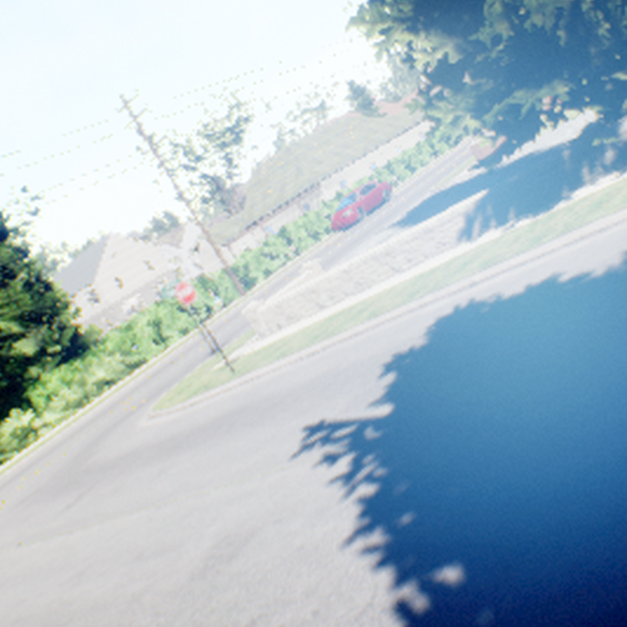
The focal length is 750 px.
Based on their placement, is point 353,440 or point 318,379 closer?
point 353,440

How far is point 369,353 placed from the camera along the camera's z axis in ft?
38.7

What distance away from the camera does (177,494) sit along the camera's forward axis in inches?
437

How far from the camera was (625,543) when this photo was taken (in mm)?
4239

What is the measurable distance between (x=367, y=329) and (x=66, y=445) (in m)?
14.6

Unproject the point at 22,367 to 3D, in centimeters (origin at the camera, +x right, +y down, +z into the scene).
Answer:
(-1597, 252, 4436)

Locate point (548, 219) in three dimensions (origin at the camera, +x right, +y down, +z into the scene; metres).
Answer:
(3.95, -1.61, 12.23)

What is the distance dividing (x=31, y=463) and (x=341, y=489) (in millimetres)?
20910

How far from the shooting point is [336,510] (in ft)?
23.3

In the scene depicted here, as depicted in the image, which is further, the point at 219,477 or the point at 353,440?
the point at 219,477

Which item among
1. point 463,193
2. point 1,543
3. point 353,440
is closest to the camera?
point 353,440

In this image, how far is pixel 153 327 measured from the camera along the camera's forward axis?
3638cm

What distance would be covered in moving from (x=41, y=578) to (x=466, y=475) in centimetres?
755

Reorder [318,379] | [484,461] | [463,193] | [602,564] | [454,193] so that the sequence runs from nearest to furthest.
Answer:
[602,564], [484,461], [318,379], [463,193], [454,193]

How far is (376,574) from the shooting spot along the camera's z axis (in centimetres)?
567

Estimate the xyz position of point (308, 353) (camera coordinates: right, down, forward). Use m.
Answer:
(-0.04, 0.64, 14.63)

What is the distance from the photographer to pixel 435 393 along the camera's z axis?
828 cm

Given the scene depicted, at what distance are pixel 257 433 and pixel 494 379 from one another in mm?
4802

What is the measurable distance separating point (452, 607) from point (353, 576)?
4.00 feet

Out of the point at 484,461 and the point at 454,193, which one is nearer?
the point at 484,461

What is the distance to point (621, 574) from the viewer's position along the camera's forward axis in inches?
160

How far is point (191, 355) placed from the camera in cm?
2766

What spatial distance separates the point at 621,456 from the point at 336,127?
227 feet
